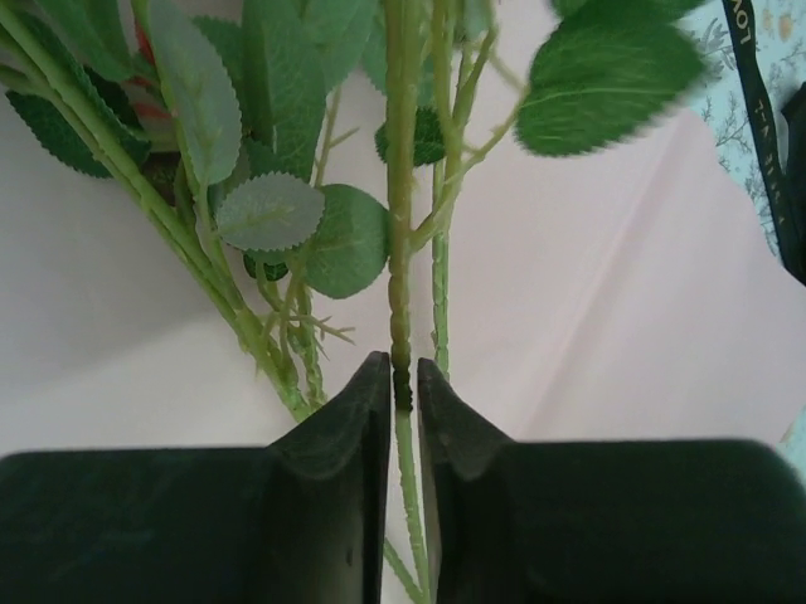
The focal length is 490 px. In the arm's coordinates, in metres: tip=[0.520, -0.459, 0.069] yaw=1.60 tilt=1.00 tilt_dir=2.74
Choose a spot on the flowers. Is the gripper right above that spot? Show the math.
Flowers: at (401, 227)
Spot straight below the gripper: (344, 353)
Offset right in the image: about -0.011 m (measured in the arm's xy plane; from this camera angle, the point appears right of the landing spot)
Offset up in the image: about 0.038 m
Image right, in the arm's axes = (cos(yaw), sin(yaw)) = (cos(1.60), sin(1.60)) = (-0.029, 1.000)
Image up, in the arm's axes = (-sin(yaw), cos(yaw)) = (-1.000, -0.029)
Move = offset right * image right + offset up * image up = -0.011 * (-0.029, 1.000) + 0.038 * (-1.000, -0.029) = (-0.038, -0.012) m
Goal = tip + move = (0.520, -0.459) + (-0.038, -0.012) = (0.482, -0.471) m
Distance to move = sqrt((-0.038)^2 + (-0.012)^2) = 0.040 m
Lined up (within 0.02 m)? 0.040 >= 0.02, so no
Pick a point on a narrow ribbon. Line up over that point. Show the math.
Narrow ribbon: at (762, 113)
Spot straight below the gripper: (344, 353)
Offset right in the image: about 0.309 m
Offset up in the image: about 0.149 m
Image right, in the arm's axes = (cos(yaw), sin(yaw)) = (cos(1.60), sin(1.60)) = (-0.029, 1.000)
Image up, in the arm's axes = (-sin(yaw), cos(yaw)) = (-1.000, -0.029)
Move = offset right * image right + offset up * image up = 0.309 * (-0.029, 1.000) + 0.149 * (-1.000, -0.029) = (-0.158, 0.305) m
Goal = tip + move = (0.520, -0.459) + (-0.158, 0.305) = (0.362, -0.154) m
Distance to move = sqrt((-0.158)^2 + 0.305^2) = 0.343 m
Lined up to begin with (within 0.02 m)? 0.343 >= 0.02, so no
